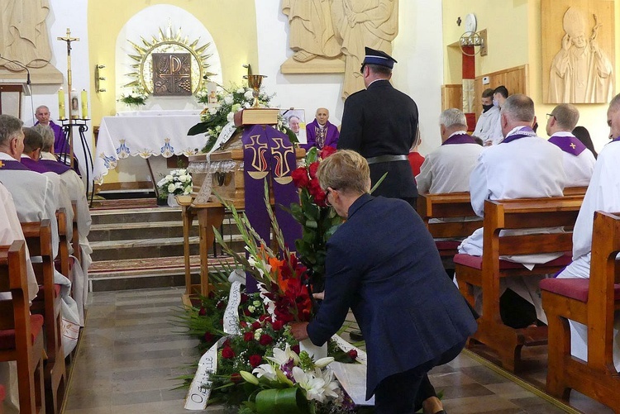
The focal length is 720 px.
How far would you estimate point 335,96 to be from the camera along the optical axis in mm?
11812

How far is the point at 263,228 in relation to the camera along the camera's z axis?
5.05m

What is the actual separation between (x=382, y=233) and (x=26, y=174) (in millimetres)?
2696

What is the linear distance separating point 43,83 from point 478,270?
834 cm

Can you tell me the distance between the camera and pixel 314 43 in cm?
1162

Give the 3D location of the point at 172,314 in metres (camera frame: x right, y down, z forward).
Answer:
(-1.13, 0.88, 5.96)

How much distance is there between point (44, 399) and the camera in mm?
3354

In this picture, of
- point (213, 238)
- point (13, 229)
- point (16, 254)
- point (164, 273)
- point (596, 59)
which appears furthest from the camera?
point (596, 59)

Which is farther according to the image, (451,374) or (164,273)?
(164,273)

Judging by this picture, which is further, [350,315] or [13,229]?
[350,315]

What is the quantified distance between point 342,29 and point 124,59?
3.72 m

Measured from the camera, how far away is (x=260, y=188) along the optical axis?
5.03 m

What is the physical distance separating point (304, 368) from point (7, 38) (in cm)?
925

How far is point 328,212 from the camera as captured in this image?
3471 millimetres

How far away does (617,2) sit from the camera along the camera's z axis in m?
11.1

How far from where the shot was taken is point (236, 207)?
5.14 m

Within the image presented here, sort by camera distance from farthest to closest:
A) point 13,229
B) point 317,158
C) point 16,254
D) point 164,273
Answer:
point 164,273 > point 317,158 > point 13,229 > point 16,254

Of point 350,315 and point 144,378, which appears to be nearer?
point 144,378

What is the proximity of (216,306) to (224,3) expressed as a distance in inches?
343

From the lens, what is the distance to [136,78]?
40.0 feet

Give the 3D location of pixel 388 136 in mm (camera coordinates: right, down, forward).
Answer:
(522, -469, 4844)

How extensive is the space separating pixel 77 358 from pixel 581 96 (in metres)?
8.72

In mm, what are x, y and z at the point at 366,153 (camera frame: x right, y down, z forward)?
(384, -364, 4910)
